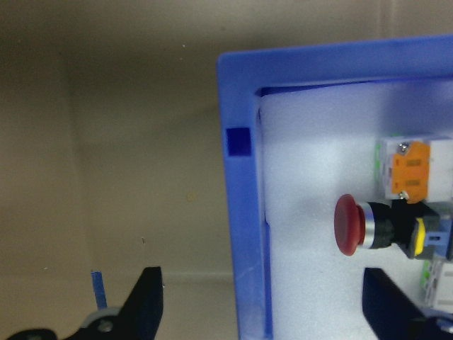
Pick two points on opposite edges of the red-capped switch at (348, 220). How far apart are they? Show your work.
Physical size ≈ 3.8 cm
Edges: (348, 194), (348, 255)
Size in pixels = 255 - 194 = 61 px
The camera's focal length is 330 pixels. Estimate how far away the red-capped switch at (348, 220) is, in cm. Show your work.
Distance = focal length × physical size / size in pixels = 330 × 3.8 / 61 = 20.6 cm
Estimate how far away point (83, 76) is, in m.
0.254
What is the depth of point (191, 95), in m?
0.250
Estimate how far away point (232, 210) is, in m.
0.121
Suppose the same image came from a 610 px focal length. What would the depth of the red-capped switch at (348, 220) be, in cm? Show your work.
Distance = focal length × physical size / size in pixels = 610 × 3.8 / 61 = 38.0 cm
